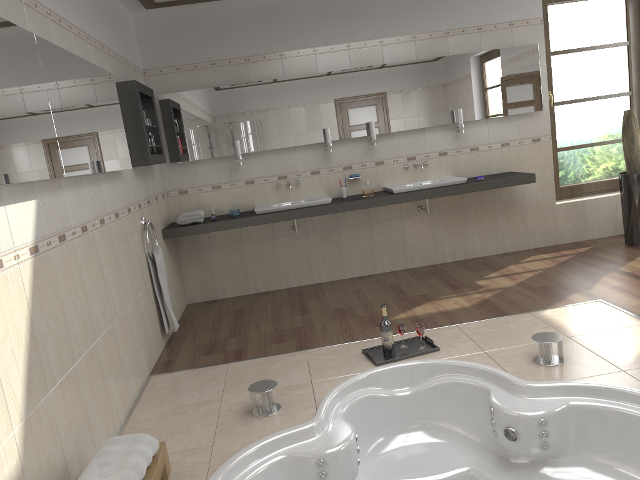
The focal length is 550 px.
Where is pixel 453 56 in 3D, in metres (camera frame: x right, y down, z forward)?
(1.20, -1.65, 4.97)

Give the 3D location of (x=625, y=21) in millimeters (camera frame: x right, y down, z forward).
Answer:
(2946, -2103, 5337)

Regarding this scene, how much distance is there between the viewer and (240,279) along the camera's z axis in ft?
17.0

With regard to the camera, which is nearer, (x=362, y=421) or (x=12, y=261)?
(x=12, y=261)

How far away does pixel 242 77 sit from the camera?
16.1 ft

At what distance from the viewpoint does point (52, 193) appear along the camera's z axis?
2.45 metres

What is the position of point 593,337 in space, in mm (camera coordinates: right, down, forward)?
(1546, 553, 3133)

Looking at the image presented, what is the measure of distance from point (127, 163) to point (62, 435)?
181 centimetres

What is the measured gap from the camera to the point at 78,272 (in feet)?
8.55

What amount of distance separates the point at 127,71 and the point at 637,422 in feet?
13.0

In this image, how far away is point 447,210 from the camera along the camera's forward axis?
5272mm

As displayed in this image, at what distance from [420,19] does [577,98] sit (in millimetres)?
1773

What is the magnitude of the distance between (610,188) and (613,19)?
1.62 meters

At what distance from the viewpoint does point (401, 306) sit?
419 centimetres

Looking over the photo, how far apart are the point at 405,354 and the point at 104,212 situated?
191 centimetres

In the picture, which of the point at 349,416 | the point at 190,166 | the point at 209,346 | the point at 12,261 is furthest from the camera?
the point at 190,166

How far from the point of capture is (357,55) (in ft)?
16.3

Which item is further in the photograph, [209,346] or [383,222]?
[383,222]

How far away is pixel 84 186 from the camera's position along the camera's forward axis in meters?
2.88

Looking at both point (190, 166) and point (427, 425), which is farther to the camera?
point (190, 166)

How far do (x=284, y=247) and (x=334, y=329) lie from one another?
4.82ft

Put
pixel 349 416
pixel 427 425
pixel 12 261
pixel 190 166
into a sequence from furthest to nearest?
1. pixel 190 166
2. pixel 427 425
3. pixel 349 416
4. pixel 12 261

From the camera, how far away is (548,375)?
9.05ft
